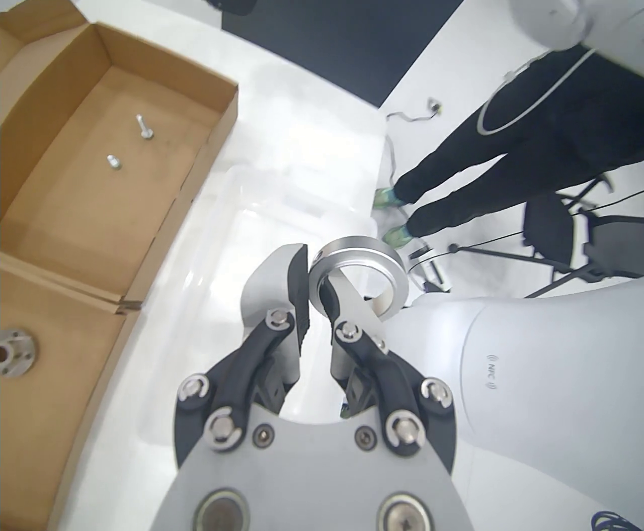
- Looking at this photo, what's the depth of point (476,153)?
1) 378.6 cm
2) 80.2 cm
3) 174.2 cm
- 2
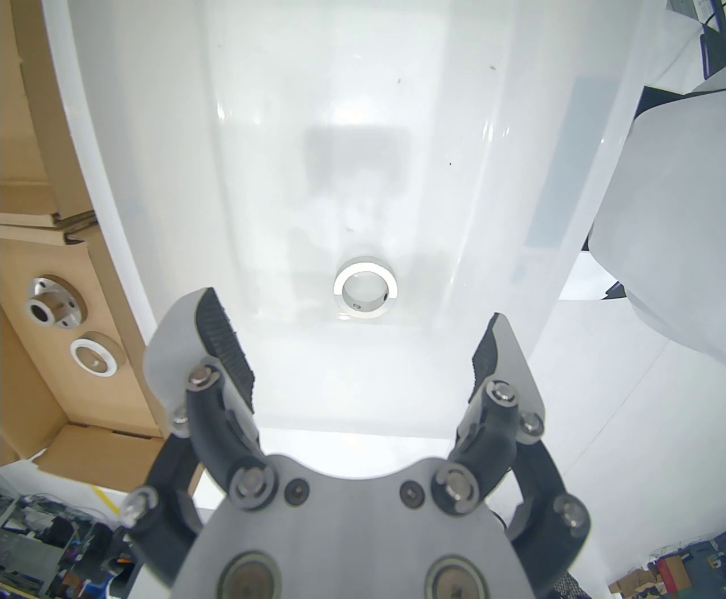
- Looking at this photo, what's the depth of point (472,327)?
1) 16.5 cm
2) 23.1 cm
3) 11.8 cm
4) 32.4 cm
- 2
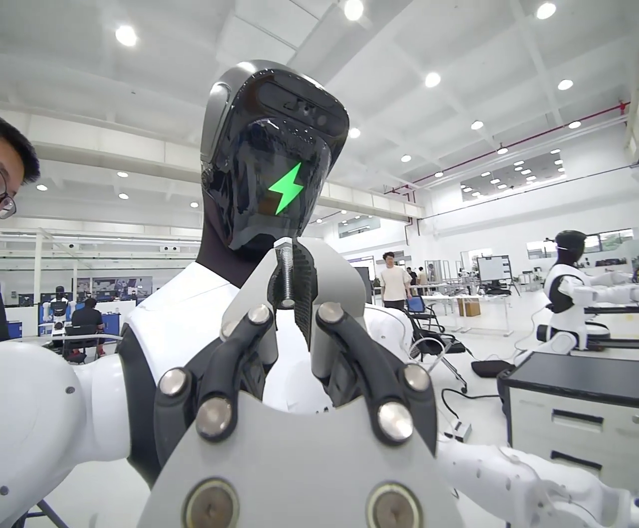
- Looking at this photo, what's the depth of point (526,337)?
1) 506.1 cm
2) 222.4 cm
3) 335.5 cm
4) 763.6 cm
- 3
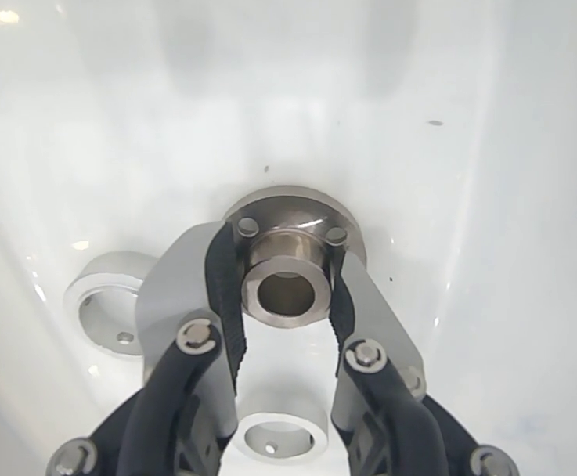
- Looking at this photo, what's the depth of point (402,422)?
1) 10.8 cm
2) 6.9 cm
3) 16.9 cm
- 2
